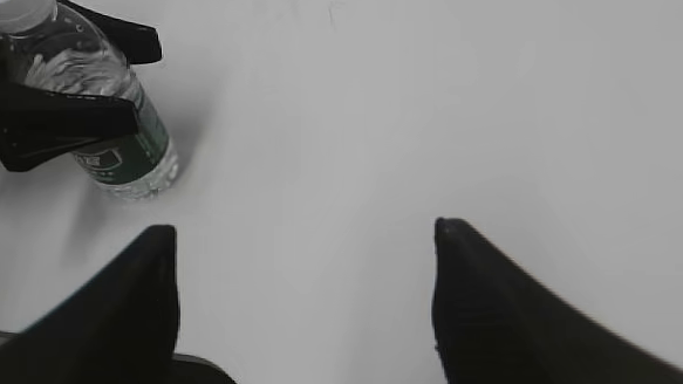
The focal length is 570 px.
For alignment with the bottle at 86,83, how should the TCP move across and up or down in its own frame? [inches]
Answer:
4.7 left, 1.1 down
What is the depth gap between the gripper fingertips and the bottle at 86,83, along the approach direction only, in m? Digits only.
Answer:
0.216
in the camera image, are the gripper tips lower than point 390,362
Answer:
no
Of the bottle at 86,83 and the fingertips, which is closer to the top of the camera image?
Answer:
the bottle at 86,83
